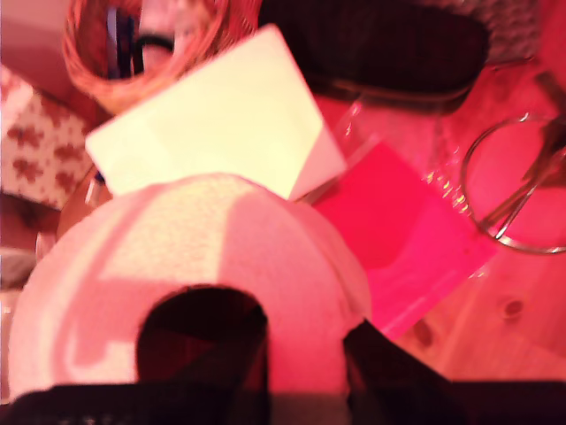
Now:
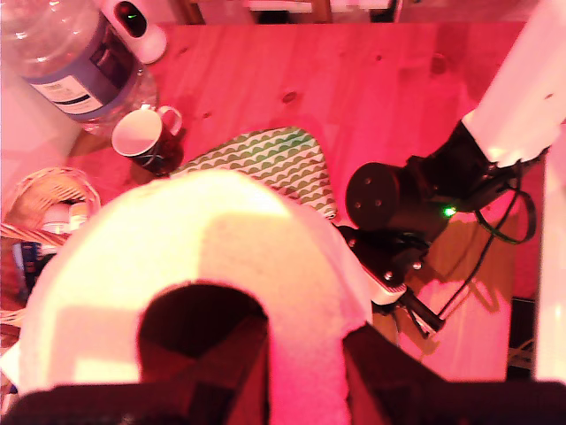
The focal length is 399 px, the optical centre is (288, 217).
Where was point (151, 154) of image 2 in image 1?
out of view
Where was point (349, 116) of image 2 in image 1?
out of view
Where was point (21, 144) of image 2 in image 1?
out of view
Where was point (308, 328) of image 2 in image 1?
moved
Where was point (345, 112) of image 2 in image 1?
out of view
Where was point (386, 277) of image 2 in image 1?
out of view
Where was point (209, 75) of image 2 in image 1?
out of view
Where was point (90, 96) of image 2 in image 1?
out of view
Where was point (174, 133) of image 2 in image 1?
out of view
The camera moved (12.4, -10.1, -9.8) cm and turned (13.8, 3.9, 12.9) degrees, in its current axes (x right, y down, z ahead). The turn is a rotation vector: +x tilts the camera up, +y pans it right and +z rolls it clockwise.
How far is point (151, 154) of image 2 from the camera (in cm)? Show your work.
In image 1: out of view, so can't triangulate
Depth ≈ 60.2 cm
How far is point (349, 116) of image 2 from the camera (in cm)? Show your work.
In image 1: out of view, so can't triangulate
Depth ≈ 61.4 cm
